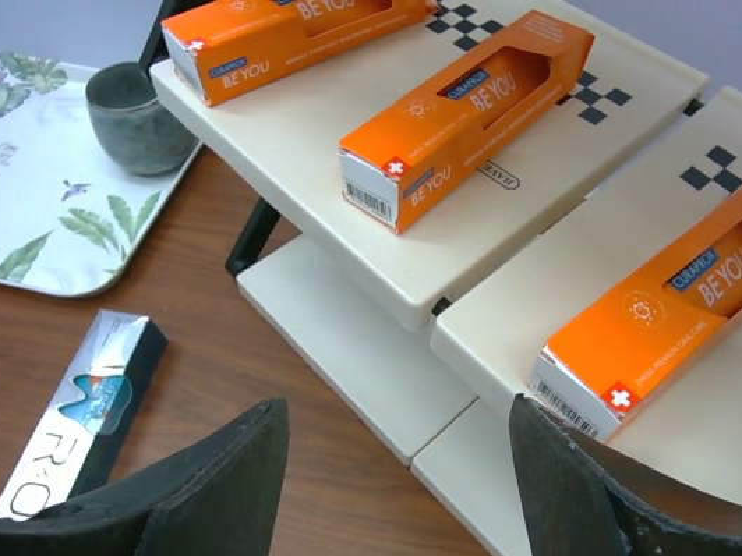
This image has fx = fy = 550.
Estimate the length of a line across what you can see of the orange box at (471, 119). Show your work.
True size ≈ 4.7 cm
Edges: (434, 75), (497, 150)
Size in the image = √((497 - 434)² + (150 - 75)²) = 98 px
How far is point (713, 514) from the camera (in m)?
0.069
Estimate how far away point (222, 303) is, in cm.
51.4
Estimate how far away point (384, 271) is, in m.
0.245
